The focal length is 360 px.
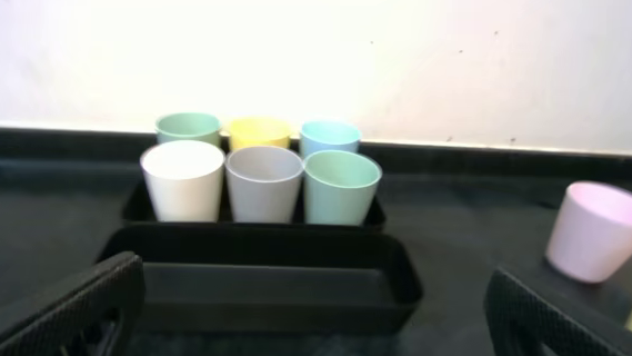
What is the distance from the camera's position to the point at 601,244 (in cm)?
36.5

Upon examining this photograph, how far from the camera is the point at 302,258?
355 millimetres

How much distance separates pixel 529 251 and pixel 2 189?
0.638 meters

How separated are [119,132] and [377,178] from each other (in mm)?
364

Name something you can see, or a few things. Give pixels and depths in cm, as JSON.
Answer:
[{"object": "pink cup", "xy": [600, 228], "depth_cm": 35.8}, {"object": "black tray", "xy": [136, 205], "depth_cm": 35.5}, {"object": "counter", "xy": [26, 237], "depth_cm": 35.4}]

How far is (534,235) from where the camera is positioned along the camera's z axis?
1.518 ft

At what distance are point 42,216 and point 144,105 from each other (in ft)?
0.614

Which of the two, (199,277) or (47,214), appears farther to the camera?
(47,214)

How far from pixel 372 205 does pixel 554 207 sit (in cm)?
30.5

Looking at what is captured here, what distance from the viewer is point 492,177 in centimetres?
58.5

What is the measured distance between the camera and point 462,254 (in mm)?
413

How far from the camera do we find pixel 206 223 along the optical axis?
329mm

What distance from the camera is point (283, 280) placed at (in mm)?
343

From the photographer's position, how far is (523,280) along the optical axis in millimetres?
87

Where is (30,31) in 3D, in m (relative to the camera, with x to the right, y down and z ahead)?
(-0.356, -0.182, 0.422)

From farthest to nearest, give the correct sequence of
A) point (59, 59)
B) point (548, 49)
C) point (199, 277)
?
1. point (548, 49)
2. point (59, 59)
3. point (199, 277)

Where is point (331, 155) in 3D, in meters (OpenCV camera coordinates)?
(0.017, -0.025, 0.401)
